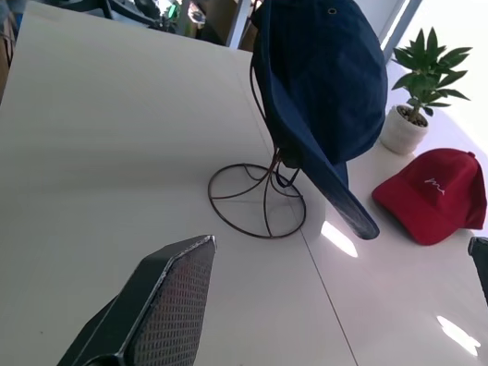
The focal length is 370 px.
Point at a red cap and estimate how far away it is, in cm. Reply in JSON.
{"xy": [436, 197], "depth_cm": 67.6}
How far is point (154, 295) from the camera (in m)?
0.068
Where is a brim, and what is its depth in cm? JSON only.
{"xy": [428, 227], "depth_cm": 65.7}
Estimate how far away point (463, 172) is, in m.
0.711
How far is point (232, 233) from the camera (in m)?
0.497
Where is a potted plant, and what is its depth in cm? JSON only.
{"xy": [430, 78], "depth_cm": 78.2}
